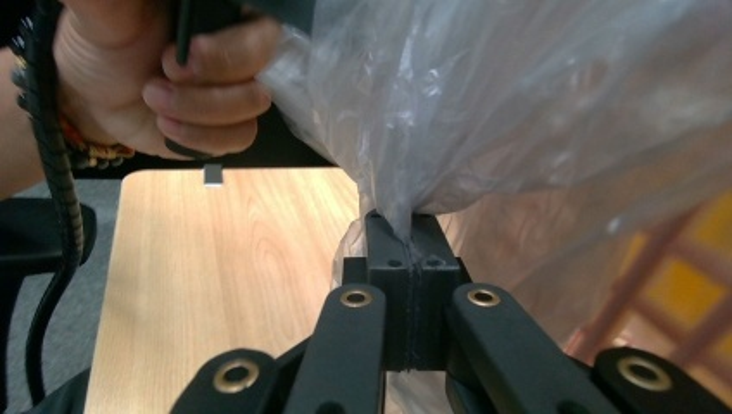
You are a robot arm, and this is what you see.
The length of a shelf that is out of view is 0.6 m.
Question: Does the spot at pixel column 525, row 57 or the spot at pixel column 28, row 225 sit farther from the camera? Answer in a sentence.
Answer: The more distant is the spot at pixel column 28, row 225.

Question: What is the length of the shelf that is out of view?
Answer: 0.6 m

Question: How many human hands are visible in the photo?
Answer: One human hand is visible.

Question: How far are the spot at pixel column 28, row 225 and the spot at pixel column 422, row 354 from each other? Use cm. Roughly is fine. Tell me briefly.
Answer: I get 38 centimeters.

Question: Now find how far the spot at pixel column 387, row 149 is from the bag located at column 406, row 228. Use cm. Roughly is fine. Tell me briefly.
Answer: About 2 centimeters apart.

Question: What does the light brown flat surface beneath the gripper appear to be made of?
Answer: Wood or wood-effect laminate

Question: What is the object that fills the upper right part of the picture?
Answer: A clear plastic bag

Question: Of the two, the bag located at column 406, row 228 and the spot at pixel column 33, row 95, which one is farther back? Tell me briefly.
Answer: It's the spot at pixel column 33, row 95.

